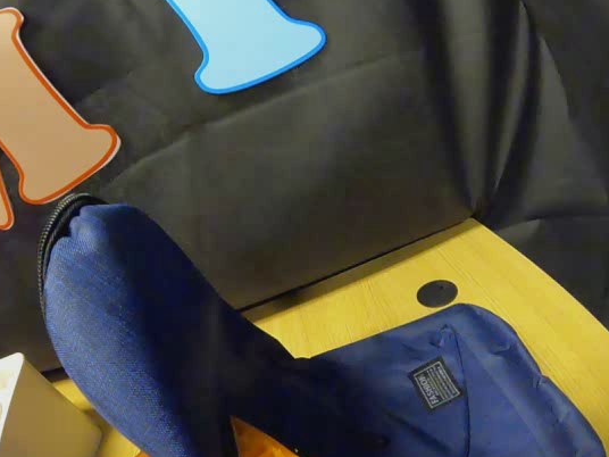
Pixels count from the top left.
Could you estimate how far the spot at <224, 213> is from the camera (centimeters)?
approximately 42.7 centimeters
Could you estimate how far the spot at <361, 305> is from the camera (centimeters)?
approximately 47.3 centimeters
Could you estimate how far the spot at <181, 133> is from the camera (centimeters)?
approximately 38.1 centimeters
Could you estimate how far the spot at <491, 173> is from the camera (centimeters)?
approximately 51.1 centimeters
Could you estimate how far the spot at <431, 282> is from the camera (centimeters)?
approximately 46.6 centimeters
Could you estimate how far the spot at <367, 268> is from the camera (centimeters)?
approximately 53.5 centimeters
